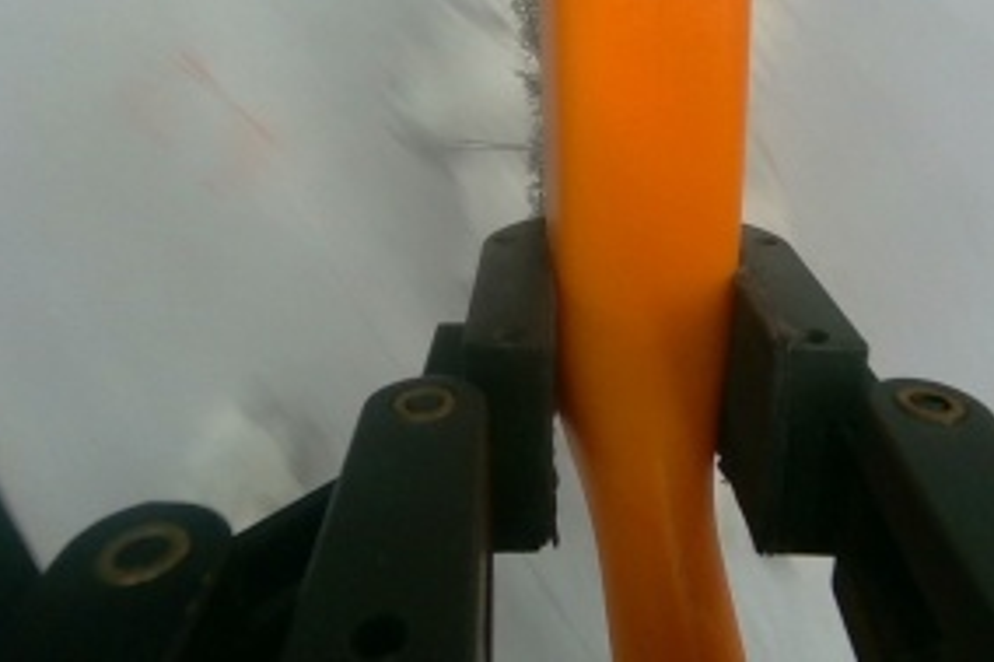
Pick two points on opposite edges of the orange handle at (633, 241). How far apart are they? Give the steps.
Actual size ≈ 2.1 cm
Opposite edges: (554, 241), (736, 241)
Apparent size = 736 - 554 = 182 px
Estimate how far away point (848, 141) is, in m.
0.220
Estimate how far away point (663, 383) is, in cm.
8.9
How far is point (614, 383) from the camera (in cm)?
9.0
